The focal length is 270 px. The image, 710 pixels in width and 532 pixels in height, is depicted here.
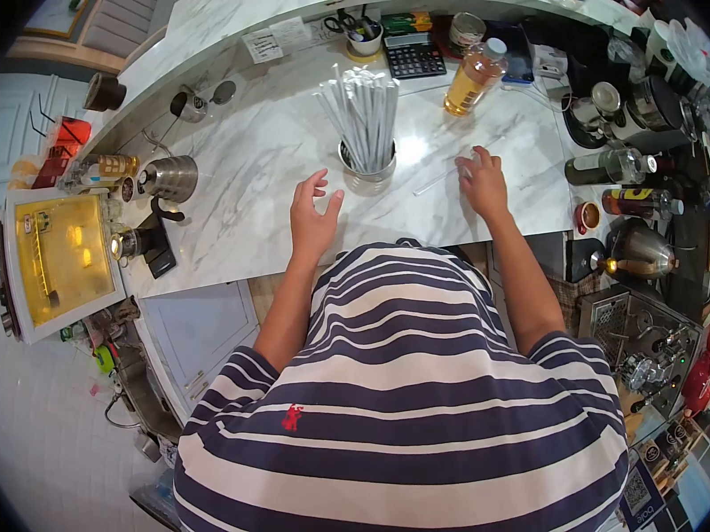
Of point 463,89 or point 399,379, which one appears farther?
point 463,89

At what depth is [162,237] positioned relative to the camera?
2.141ft

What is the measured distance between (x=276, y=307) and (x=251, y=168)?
14.48 inches

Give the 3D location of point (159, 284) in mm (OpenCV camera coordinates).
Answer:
(-626, 53, 707)

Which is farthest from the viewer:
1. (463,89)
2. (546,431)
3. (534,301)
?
(463,89)

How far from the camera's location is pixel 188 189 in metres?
0.613

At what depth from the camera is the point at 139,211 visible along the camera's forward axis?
646 millimetres

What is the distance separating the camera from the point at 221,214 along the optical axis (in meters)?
0.635

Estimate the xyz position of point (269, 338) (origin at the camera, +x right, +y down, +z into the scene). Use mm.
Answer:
(-142, 118, 423)

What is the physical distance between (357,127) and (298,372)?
0.385 meters

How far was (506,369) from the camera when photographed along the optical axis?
212 millimetres

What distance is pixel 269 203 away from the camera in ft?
2.012

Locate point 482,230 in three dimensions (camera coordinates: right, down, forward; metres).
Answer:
(0.280, -0.079, 0.554)

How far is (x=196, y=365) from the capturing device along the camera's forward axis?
946 mm

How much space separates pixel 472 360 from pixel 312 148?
1.792ft

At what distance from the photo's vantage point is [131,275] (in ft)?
2.372

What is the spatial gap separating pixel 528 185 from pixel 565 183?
0.382 ft

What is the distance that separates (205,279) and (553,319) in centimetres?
79.0

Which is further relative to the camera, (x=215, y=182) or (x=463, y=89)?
(x=215, y=182)

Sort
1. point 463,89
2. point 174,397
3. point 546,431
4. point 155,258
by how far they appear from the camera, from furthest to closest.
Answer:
point 174,397 → point 155,258 → point 463,89 → point 546,431

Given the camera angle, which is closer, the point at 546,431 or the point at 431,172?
the point at 546,431

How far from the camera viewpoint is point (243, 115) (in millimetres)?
575

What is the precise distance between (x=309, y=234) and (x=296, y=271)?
6.5 centimetres
